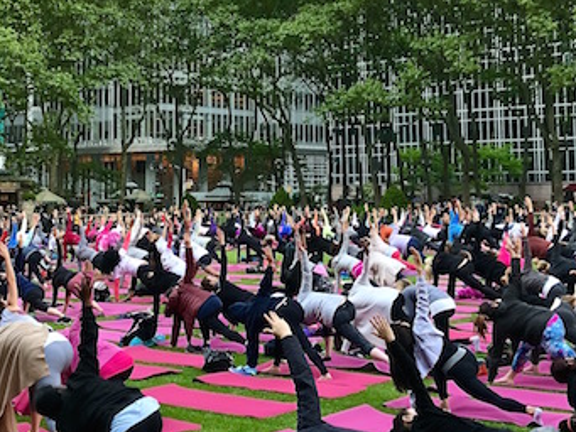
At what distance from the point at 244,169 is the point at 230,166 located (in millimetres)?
3639

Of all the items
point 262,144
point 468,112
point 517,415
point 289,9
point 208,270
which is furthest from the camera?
point 468,112

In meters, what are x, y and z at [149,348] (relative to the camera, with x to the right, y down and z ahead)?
(-2.19, 2.08, 14.43)

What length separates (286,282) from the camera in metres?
12.2

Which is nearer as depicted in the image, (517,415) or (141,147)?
(517,415)

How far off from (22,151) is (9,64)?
818 centimetres

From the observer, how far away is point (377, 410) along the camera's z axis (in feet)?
33.4

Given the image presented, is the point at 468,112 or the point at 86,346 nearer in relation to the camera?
the point at 86,346

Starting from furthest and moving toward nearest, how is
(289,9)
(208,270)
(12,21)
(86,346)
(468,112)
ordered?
(468,112), (289,9), (12,21), (208,270), (86,346)

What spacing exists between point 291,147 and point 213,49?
21.7 ft

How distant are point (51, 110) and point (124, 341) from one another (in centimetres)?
3770

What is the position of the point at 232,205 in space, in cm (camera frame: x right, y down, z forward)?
(-370, -75, 5994)

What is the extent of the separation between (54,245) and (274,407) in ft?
52.5

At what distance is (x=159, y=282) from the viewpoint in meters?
14.5

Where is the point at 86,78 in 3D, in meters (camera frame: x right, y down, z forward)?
(-9.71, -6.65, 43.29)

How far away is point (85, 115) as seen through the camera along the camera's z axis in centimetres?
4163

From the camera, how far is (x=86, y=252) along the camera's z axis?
19.2 metres

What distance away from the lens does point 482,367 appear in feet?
40.1

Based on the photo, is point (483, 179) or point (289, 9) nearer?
point (289, 9)

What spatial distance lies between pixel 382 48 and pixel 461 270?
29.7 meters

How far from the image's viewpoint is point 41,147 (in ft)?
152

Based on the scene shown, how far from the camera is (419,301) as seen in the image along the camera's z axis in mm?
8654

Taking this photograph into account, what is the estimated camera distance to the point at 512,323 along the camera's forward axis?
10776 mm
